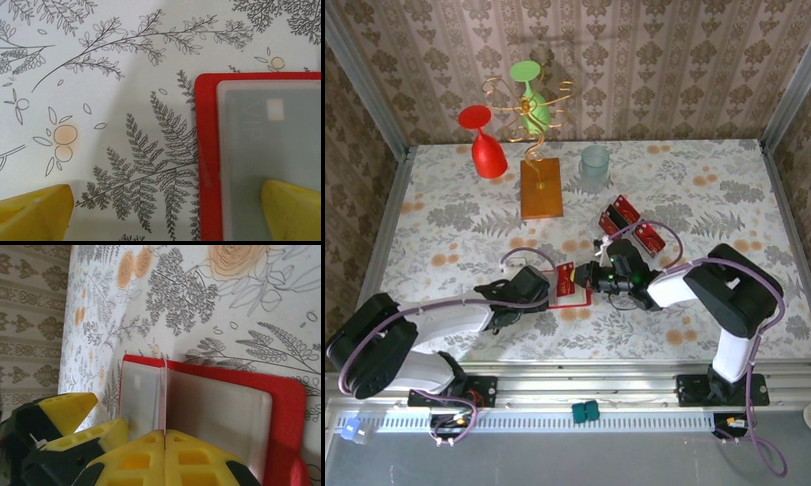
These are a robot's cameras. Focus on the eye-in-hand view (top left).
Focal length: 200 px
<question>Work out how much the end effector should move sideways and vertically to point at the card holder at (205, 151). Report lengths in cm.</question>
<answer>right: 2.1 cm / up: 1.3 cm</answer>
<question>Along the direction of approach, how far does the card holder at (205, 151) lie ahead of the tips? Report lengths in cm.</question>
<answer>1.6 cm</answer>
